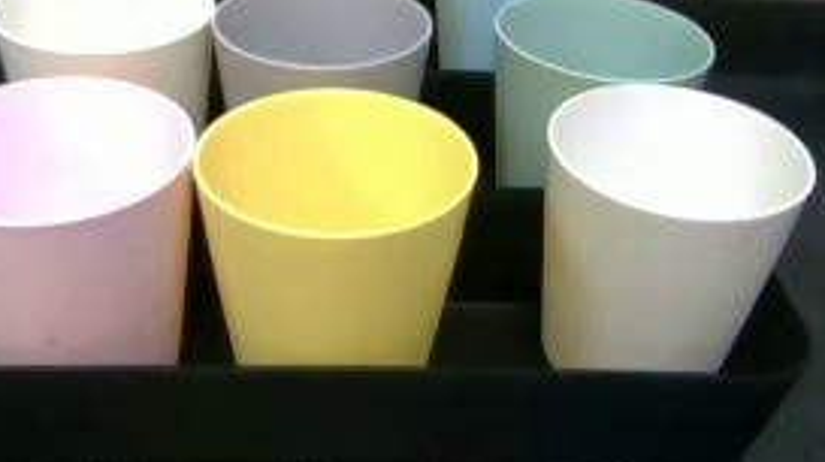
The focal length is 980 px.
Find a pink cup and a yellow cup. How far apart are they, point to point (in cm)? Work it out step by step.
Pink cup: pixel (43, 167), depth ≈ 28.1 cm
Yellow cup: pixel (333, 167), depth ≈ 29.3 cm
Difference across the image ≈ 8.3 cm
Depth difference = 29.3 − 28.1 = 1.2 cm
Distance = √(difference across the image² + depth difference²) = √(8.3² + 1.2²) = 8.4 cm
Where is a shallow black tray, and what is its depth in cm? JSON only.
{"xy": [482, 409], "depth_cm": 26.9}
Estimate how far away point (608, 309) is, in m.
0.275
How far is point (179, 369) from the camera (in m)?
0.254
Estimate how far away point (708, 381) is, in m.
0.264
